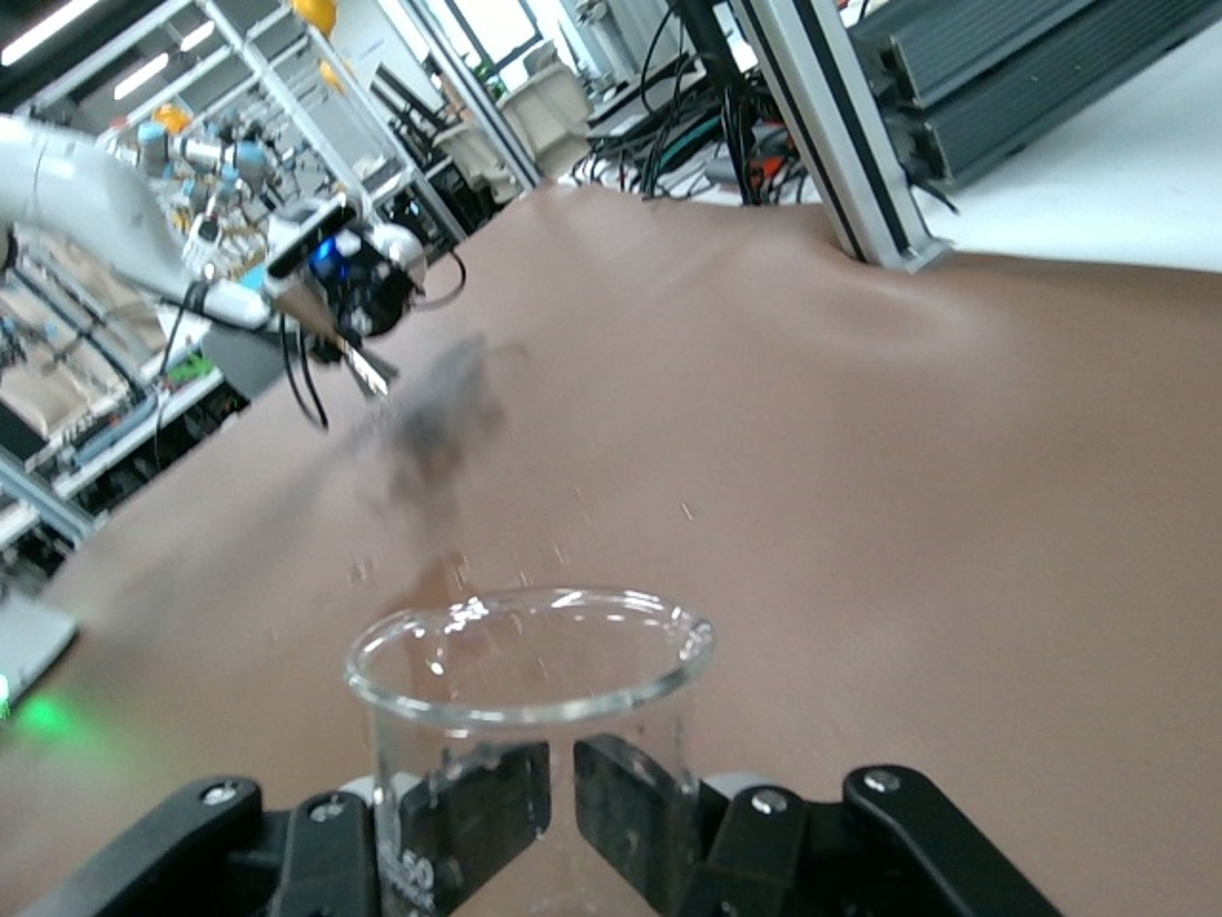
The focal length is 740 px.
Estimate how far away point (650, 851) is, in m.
0.095
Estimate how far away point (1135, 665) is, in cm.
23.4
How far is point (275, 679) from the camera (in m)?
0.557
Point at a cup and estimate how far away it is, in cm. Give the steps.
Pixel: (537, 791)
Opposite edges: (375, 752), (684, 752)
Apparent size = 684 − 375 = 309 px
True size ≈ 4.2 cm
Depth = focal length × true size / apparent size = 740 × 4.2 / 309 = 10.1 cm
